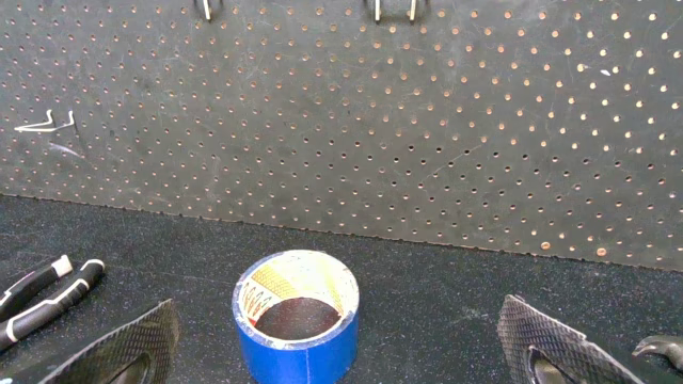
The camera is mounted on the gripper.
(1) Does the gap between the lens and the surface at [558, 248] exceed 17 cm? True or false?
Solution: True
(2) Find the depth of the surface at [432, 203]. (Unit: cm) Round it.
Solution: The camera is 35 cm from the surface at [432, 203].
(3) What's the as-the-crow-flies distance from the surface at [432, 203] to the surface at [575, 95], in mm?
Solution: Straight line: 149 mm.
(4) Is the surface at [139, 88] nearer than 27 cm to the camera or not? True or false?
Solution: False
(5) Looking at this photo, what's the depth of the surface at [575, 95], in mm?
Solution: Around 285 mm.
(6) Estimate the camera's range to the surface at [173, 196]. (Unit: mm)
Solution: Close to 408 mm.
